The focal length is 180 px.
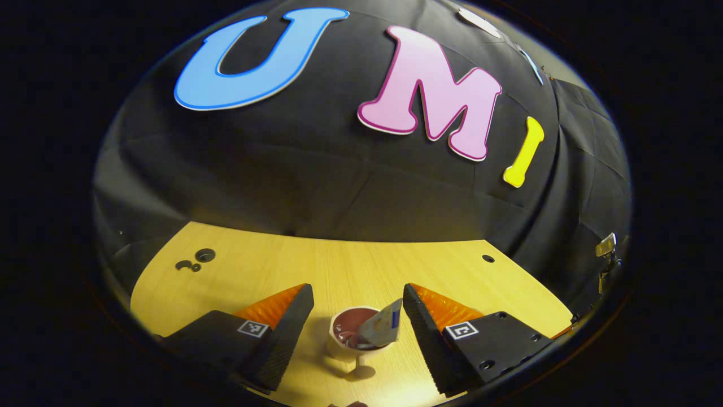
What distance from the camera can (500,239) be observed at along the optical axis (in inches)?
25.39

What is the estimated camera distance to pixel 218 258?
0.919 ft

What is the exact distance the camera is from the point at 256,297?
0.234 metres

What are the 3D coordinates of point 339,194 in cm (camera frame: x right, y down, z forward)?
(-4.4, -3.5, 36.7)

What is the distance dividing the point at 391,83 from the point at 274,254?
448 millimetres

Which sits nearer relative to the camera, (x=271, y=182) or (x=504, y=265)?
(x=271, y=182)

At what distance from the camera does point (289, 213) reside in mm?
379

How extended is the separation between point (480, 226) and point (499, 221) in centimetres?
10.1

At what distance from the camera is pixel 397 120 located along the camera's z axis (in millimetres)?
286

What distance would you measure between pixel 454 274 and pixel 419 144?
1.245 ft

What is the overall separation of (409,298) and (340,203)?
288mm

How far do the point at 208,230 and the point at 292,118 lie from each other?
37.8cm

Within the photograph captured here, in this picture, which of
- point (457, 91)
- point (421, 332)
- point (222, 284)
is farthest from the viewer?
point (457, 91)

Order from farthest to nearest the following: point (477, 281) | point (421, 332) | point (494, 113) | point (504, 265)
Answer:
1. point (504, 265)
2. point (477, 281)
3. point (494, 113)
4. point (421, 332)

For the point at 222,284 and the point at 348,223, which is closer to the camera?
the point at 222,284

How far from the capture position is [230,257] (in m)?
0.298

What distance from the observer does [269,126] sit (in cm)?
25.1

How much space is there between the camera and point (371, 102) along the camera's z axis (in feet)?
0.848

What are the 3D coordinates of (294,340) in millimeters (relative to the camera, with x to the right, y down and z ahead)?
(-42, 93, 79)

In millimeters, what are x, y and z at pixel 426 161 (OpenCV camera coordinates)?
(138, -114, 351)

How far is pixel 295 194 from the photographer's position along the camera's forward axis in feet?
1.144

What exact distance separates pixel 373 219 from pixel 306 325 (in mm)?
299
